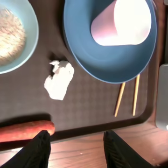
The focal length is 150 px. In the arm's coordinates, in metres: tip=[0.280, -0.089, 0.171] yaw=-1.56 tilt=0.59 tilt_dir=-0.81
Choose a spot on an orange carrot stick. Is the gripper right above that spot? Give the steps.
Orange carrot stick: at (7, 133)
Where the gripper would land: (28, 97)
Gap right in the picture ≈ -0.034 m
Gap up in the picture ≈ -0.051 m
Picture right, in the arm's axes = (cos(yaw), sin(yaw)) = (cos(-1.56), sin(-1.56)) = (0.011, -1.000)
Picture up, in the arm's axes = (-sin(yaw), cos(yaw)) = (1.000, 0.011)
Move = gap right × picture right + gap up × picture up = -0.034 × (0.011, -1.000) + (-0.051) × (1.000, 0.011) = (-0.051, 0.033) m
Target = tip + move = (0.280, -0.089) + (-0.051, 0.033) = (0.229, -0.056) m
Length of the move = √((-0.051)² + 0.033²) = 0.061 m
Lined up (within 0.02 m)? 0.061 ≥ 0.02, so no
